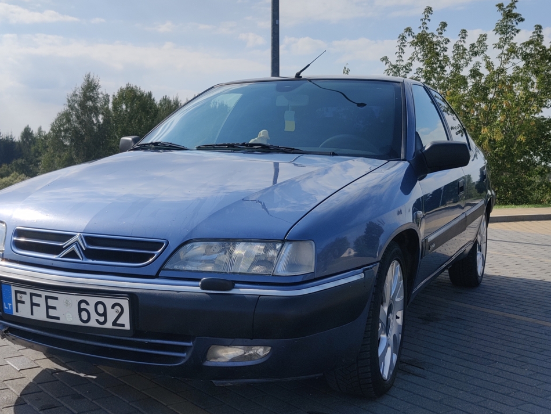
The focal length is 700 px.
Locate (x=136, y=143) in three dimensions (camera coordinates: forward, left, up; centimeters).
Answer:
(462, 93, 42)

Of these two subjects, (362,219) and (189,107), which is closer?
(362,219)

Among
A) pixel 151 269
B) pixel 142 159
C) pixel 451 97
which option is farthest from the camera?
pixel 451 97

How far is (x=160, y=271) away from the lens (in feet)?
8.78

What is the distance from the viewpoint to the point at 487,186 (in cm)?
638

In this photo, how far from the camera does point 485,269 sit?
7.81 meters

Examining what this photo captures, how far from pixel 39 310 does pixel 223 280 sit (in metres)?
0.79

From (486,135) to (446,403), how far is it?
70.7 feet

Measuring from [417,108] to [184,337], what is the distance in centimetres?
246

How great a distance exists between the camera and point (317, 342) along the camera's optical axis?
2.75 m

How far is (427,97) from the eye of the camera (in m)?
4.97

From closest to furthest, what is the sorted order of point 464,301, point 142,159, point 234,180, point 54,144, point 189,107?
point 234,180 → point 142,159 → point 189,107 → point 464,301 → point 54,144

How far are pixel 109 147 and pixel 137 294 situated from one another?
69819 mm

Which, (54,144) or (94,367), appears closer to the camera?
(94,367)

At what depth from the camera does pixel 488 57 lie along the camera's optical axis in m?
24.8

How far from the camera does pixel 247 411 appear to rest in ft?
10.7

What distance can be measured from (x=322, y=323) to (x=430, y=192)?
157 centimetres

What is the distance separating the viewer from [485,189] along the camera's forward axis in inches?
246

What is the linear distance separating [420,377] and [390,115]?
1.51 meters

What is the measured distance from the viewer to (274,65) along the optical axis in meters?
11.6

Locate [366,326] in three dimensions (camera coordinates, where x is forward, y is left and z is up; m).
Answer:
(3.07, -0.40, -0.52)

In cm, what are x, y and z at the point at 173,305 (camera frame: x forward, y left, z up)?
(260, 38, -37)
